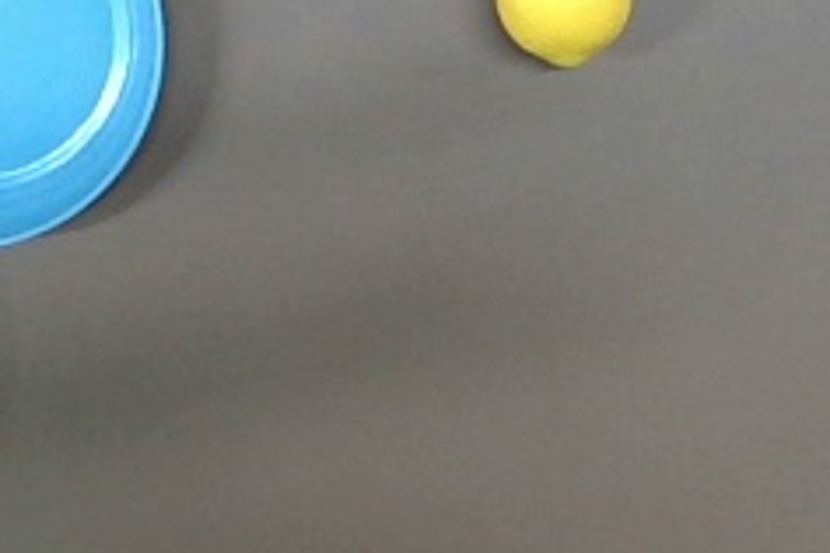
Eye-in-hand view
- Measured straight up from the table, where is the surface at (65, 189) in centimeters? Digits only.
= 2.0
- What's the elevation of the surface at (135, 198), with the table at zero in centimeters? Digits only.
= 0.0
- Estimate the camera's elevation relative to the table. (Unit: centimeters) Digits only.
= 62.0
